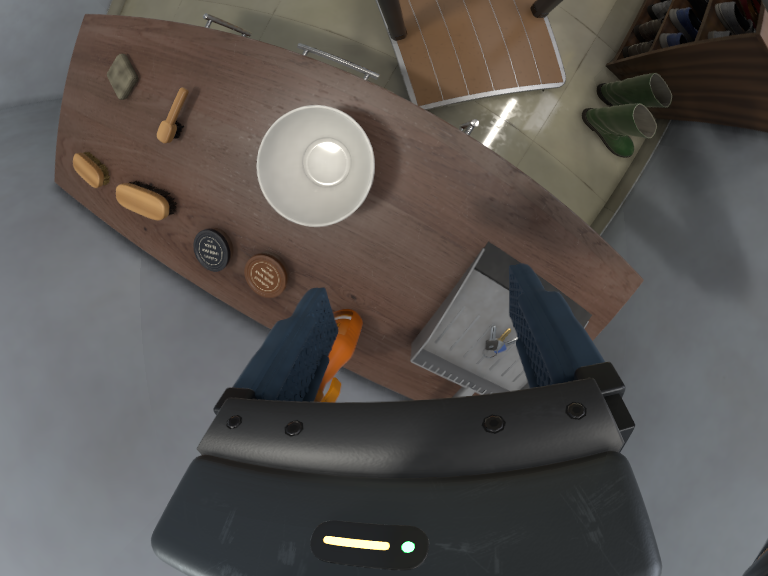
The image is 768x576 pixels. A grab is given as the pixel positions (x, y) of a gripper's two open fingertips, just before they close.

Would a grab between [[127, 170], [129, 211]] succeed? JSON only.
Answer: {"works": false, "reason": "off_balance"}

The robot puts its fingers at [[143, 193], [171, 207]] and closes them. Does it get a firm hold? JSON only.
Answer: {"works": false, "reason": "too_narrow"}

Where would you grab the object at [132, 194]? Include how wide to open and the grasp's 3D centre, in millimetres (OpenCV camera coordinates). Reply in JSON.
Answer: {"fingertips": [[160, 178], [164, 224]], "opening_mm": 88, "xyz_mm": [-401, -155, 445]}

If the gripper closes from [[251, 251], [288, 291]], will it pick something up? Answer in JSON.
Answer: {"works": true}

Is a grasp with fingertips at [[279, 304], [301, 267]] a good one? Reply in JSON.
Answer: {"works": false, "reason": "slips"}

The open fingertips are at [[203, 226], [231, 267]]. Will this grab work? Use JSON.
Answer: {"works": true}

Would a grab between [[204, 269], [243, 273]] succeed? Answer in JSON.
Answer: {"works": false, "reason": "slips"}

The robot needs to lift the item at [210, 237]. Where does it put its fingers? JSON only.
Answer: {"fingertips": [[204, 224], [229, 268]]}

